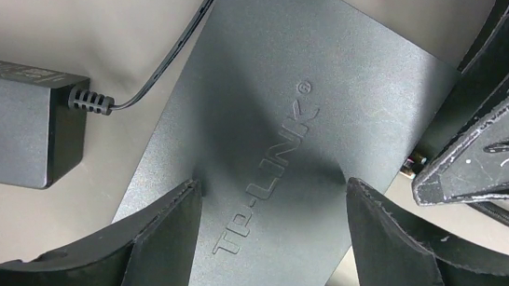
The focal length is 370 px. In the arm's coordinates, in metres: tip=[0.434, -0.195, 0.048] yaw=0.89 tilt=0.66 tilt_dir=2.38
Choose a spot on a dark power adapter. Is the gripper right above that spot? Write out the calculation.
Dark power adapter: pixel (26, 133)
Where the gripper would land: (272, 185)
Gap right in the image ≈ -0.093 m
Gap up in the image ≈ 0.025 m
Image right, in the arm's axes = (cos(yaw), sin(yaw)) = (cos(0.89), sin(0.89)) = (0.629, 0.777)
Image up, in the arm's axes = (-sin(yaw), cos(yaw)) = (-0.777, 0.629)
Move = gap right * image right + gap up * image up = -0.093 * (0.629, 0.777) + 0.025 * (-0.777, 0.629) = (-0.078, -0.057) m
Goal = tip + move = (0.434, -0.195) + (-0.078, -0.057) = (0.356, -0.252) m
Length of the move = sqrt((-0.078)^2 + (-0.057)^2) = 0.097 m
Lined up (within 0.02 m)? 0.097 >= 0.02, so no
